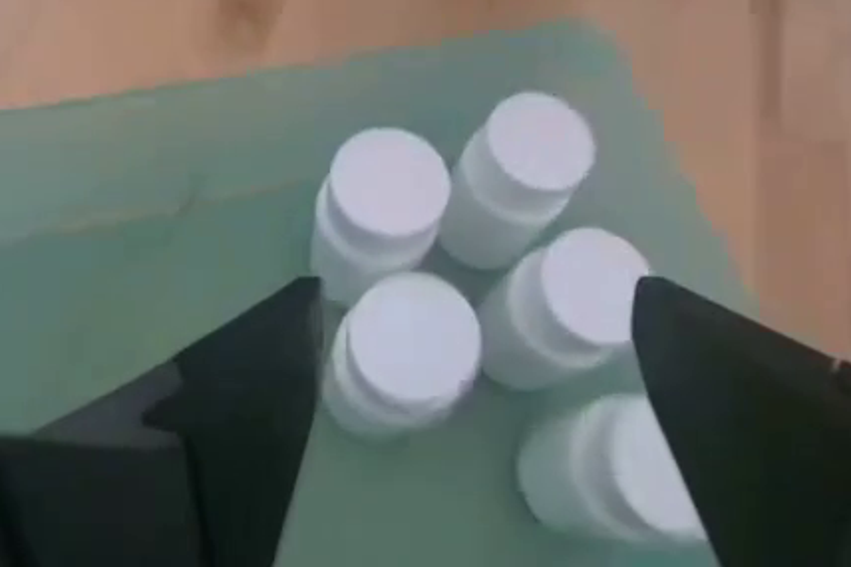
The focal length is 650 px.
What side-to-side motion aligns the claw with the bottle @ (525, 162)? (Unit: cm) Right: 2.6 cm.
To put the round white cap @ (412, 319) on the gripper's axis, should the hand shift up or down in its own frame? Down.
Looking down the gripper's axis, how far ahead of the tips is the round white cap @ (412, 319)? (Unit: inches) Approximately 2.2 in.
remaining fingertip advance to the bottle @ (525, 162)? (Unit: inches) Approximately 3.8 in.
